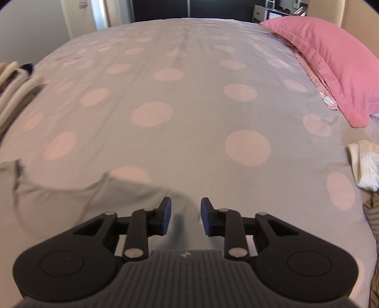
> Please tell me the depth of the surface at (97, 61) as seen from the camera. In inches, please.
Roughly 19.3 in from the viewpoint.
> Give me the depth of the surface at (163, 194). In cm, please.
That's 21.0 cm.
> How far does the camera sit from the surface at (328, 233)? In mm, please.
Roughly 166 mm.
